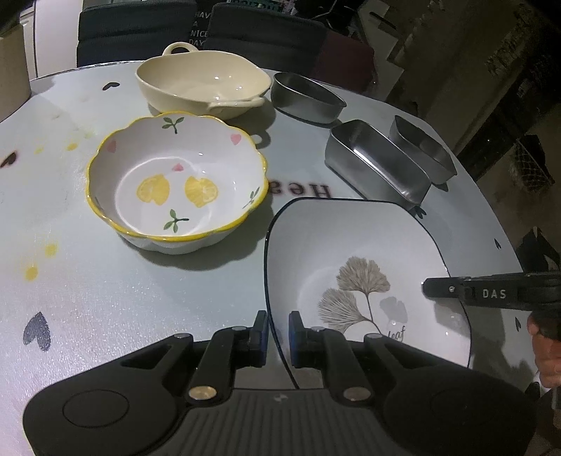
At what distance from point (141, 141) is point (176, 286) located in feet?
0.433

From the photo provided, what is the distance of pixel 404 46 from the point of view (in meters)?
1.480

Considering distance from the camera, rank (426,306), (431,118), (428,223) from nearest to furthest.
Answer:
(426,306), (428,223), (431,118)

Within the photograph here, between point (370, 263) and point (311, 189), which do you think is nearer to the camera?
point (370, 263)

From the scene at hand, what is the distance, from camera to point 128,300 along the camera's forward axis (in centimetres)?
14.8

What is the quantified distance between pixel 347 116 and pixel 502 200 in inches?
81.90

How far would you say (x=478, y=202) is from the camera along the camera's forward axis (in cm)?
43.3

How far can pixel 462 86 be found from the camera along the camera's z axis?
1.699m

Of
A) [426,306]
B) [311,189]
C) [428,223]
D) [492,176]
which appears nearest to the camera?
[426,306]

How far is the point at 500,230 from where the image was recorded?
0.420m

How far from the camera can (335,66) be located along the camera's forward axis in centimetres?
147.0

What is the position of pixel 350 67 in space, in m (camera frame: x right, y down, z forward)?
(0.509, -1.389, 1.511)

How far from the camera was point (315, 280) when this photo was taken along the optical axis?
0.207 metres

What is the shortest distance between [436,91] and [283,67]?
7.827ft

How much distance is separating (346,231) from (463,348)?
0.504ft

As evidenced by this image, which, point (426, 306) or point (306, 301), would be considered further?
point (426, 306)

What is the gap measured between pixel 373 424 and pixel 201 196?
19.8 cm

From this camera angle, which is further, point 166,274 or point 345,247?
point 345,247

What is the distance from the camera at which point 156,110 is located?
245mm

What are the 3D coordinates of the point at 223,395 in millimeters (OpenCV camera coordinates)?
(-14, 35, 58)

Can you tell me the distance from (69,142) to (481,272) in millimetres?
551

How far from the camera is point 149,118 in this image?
0.592 feet

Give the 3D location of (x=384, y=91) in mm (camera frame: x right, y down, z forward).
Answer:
(936, -1492, 1892)
